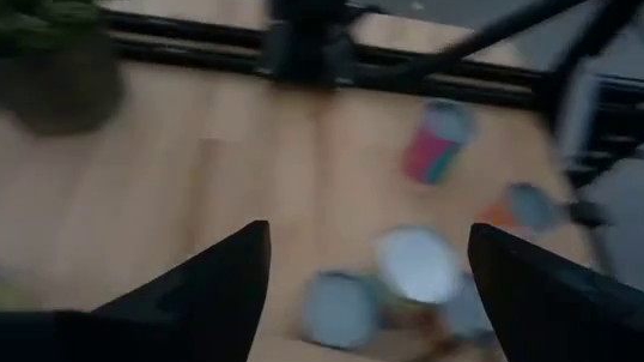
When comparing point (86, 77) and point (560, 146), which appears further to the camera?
point (560, 146)

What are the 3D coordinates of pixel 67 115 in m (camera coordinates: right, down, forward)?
(-0.269, -0.069, 0.422)

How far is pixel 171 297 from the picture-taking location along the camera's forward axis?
2.53 inches

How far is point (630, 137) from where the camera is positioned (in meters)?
0.613

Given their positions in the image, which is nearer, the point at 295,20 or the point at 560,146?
the point at 295,20

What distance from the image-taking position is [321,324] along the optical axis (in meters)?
0.319

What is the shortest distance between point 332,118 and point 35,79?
0.314m

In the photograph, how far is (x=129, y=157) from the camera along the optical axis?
0.435 metres

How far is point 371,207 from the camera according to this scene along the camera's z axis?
445 mm

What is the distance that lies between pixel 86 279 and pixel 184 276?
0.348 meters

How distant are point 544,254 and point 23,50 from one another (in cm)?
42.3

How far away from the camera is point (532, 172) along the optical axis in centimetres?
51.3

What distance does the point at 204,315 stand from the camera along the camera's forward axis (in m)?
0.066

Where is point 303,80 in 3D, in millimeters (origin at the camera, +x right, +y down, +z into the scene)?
(-25, -137, 532)

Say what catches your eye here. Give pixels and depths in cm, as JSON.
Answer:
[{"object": "cans", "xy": [418, 263], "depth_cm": 31.0}]

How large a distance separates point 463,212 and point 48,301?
42.5cm

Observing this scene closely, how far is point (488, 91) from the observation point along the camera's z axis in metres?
0.571

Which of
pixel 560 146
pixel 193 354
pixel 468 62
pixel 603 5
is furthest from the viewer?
pixel 468 62
